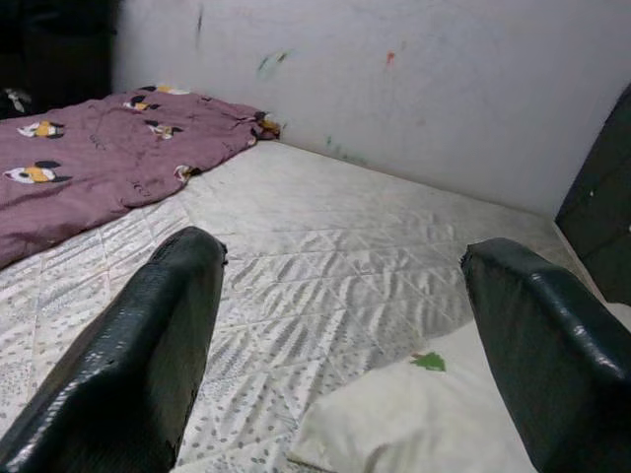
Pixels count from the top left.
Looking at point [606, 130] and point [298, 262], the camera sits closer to point [298, 262].
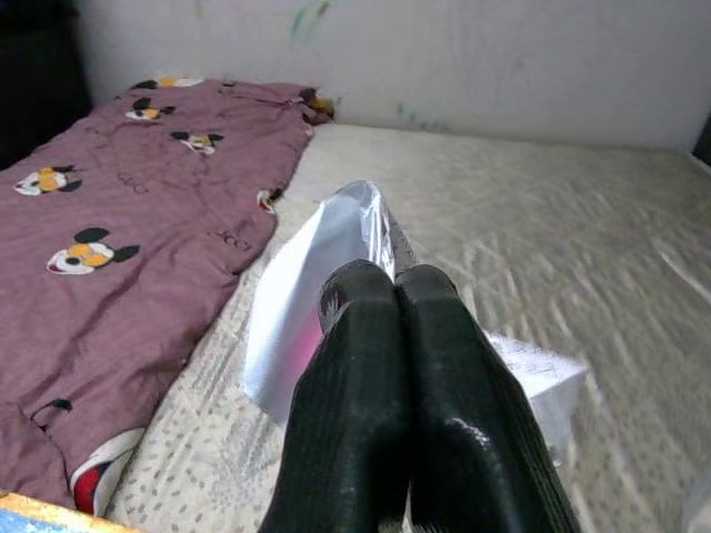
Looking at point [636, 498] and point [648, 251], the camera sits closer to point [636, 498].
